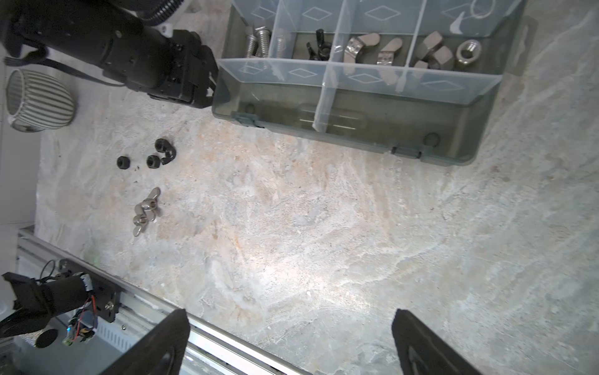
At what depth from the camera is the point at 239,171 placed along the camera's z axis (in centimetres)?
32.5

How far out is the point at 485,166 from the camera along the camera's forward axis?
22.0 centimetres

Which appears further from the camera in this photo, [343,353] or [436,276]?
[343,353]

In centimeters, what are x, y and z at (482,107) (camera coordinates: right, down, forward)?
(17.8, -8.2, 19.3)

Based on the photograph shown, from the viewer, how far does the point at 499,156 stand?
0.216 m

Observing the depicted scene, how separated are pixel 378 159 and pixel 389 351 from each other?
0.718ft

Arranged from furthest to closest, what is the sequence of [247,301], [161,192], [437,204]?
1. [161,192]
2. [247,301]
3. [437,204]

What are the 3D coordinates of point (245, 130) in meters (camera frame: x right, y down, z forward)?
(-0.066, -0.101, 0.319)

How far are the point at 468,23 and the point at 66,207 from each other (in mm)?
768

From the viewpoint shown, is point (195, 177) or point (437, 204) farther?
point (195, 177)

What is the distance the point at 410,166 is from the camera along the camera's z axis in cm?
24.4

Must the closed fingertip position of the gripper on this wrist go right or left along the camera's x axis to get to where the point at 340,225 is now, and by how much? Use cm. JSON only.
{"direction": "right", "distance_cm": 6.8}

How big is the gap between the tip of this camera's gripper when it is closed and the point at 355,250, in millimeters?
193

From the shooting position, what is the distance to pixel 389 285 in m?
0.254

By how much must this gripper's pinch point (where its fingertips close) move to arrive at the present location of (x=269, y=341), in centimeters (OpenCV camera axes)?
(-2.9, 14.2, 21.7)

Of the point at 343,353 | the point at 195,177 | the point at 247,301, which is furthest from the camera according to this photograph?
the point at 195,177

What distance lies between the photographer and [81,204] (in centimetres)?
46.8

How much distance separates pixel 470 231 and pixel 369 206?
0.345ft

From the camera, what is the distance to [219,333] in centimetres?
34.0

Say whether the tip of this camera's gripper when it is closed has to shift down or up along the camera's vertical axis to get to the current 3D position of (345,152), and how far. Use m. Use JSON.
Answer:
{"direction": "up", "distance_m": 0.110}

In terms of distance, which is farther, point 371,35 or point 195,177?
point 195,177

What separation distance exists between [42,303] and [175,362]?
1.634 ft

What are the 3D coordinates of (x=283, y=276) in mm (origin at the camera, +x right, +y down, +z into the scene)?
(-9, 100, 302)

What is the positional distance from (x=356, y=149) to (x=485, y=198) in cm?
14.2

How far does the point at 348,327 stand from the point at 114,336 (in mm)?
470

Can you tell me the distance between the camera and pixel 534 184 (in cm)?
20.8

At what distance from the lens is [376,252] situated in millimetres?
259
